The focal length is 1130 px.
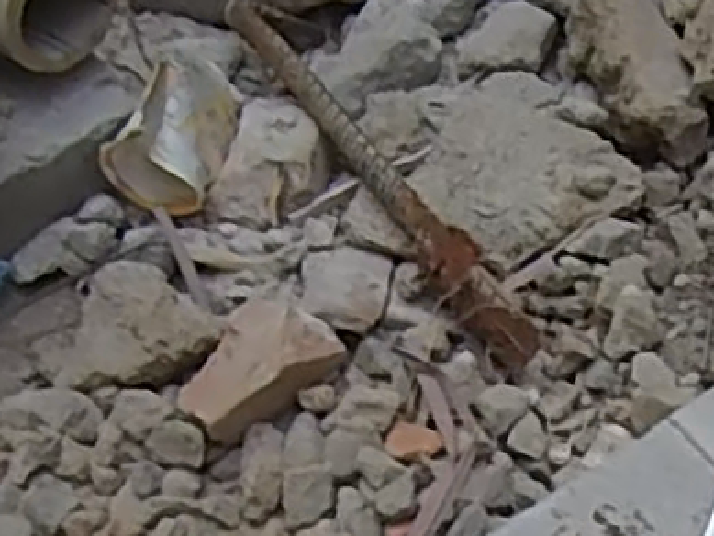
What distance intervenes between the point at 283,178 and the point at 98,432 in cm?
16.9

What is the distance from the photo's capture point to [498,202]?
23.94 inches

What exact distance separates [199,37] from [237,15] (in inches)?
1.97

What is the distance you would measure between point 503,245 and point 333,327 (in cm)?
10.4

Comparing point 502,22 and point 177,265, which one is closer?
point 177,265

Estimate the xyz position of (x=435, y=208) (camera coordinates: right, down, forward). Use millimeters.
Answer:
(43, -33, 610)

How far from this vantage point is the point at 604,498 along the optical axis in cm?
45.2

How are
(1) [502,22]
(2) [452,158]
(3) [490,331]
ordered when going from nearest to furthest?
(3) [490,331] < (2) [452,158] < (1) [502,22]

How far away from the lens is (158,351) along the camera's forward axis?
0.585 m

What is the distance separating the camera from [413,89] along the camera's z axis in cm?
68.6

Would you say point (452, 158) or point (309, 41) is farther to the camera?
point (309, 41)

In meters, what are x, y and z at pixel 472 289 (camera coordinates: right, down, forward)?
(0.058, 0.010, 0.559)

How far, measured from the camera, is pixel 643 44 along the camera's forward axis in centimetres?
61.9

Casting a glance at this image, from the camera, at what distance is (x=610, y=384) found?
1.815 ft

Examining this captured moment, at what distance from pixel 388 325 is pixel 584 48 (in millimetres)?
199

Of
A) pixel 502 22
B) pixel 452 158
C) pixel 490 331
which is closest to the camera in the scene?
pixel 490 331

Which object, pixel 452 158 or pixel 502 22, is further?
pixel 502 22

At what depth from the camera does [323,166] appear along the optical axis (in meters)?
0.647

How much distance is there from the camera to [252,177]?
2.134 ft

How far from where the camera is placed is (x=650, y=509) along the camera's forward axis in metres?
0.449

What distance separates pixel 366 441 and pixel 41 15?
30.2cm

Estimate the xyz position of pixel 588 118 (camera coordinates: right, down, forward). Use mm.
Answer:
(131, -85, 628)

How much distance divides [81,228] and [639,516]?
35.8cm
